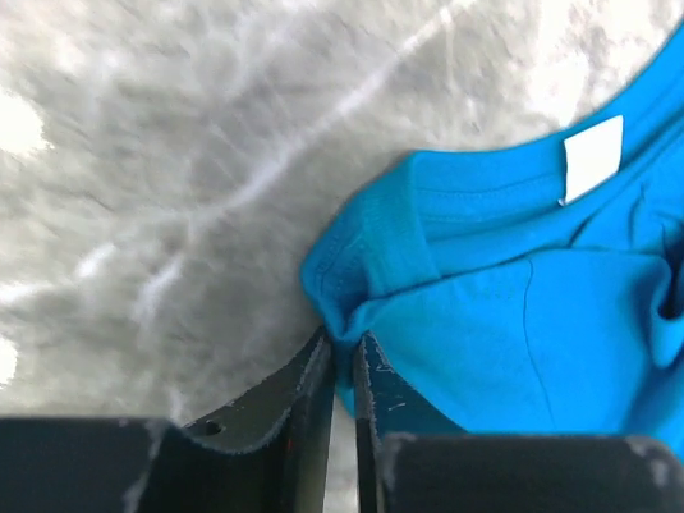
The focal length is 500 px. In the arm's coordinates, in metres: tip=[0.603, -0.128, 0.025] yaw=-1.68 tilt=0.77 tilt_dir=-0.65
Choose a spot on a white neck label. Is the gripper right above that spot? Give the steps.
White neck label: pixel (592, 157)
Where the gripper would land: (339, 335)
Error right in the picture ≈ 0.096 m
Error up in the picture ≈ 0.054 m
Picture right, in the arm's axes = (cos(yaw), sin(yaw)) = (cos(-1.68), sin(-1.68)) = (-0.109, -0.994)
Picture up, in the arm's axes = (-sin(yaw), cos(yaw)) = (0.994, -0.109)
Move = error right * picture right + error up * picture up = 0.096 * (-0.109, -0.994) + 0.054 * (0.994, -0.109) = (0.043, -0.101) m
Target = tip + move = (0.603, -0.128) + (0.043, -0.101) = (0.646, -0.229) m
Length of the move = sqrt(0.043^2 + (-0.101)^2) = 0.110 m
Lined up (within 0.02 m)? 0.110 >= 0.02, so no
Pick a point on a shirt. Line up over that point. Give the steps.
Shirt: pixel (569, 301)
Where the gripper would land: (339, 335)
Error right in the picture ≈ 0.092 m
Error up in the picture ≈ 0.001 m
Picture right, in the arm's axes = (cos(yaw), sin(yaw)) = (cos(-1.68), sin(-1.68)) = (-0.109, -0.994)
Picture up, in the arm's axes = (-sin(yaw), cos(yaw)) = (0.994, -0.109)
Move = error right * picture right + error up * picture up = 0.092 * (-0.109, -0.994) + 0.001 * (0.994, -0.109) = (-0.009, -0.092) m
Target = tip + move = (0.603, -0.128) + (-0.009, -0.092) = (0.594, -0.220) m
Length of the move = sqrt((-0.009)^2 + (-0.092)^2) = 0.092 m
Lined up before moving (within 0.02 m)? 0.092 >= 0.02, so no
